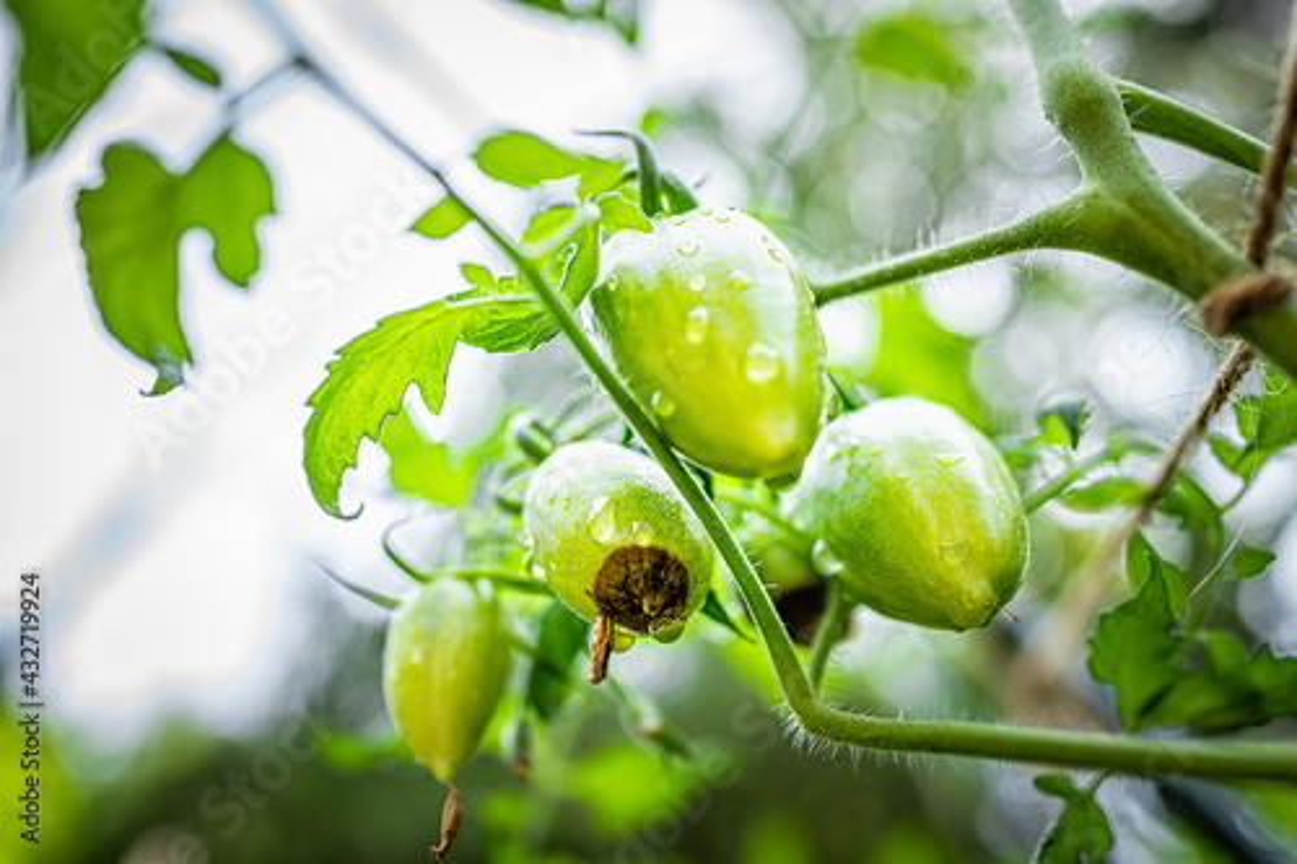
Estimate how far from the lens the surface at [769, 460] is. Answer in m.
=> around 0.233 metres
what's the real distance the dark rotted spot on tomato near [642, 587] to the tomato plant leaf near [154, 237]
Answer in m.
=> around 0.114 metres
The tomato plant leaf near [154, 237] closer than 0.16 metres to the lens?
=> no
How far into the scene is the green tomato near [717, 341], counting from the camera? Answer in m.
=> around 0.238 metres
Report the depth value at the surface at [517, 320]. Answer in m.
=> around 0.264 metres
